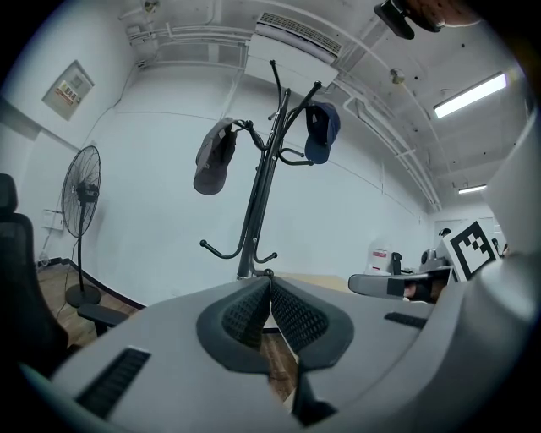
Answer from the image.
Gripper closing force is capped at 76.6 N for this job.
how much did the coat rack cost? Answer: Can't tell the price of the rack from a photo.
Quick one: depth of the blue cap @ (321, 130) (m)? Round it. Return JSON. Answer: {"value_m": 0.5}
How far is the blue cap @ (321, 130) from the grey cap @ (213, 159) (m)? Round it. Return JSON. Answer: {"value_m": 0.5}
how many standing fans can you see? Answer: just one
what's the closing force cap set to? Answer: 76.6 N
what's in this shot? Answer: A wide-angle gripper view of a white-walled room with a black coat rack holding two caps, a standing fan on the left and part of a black chair.
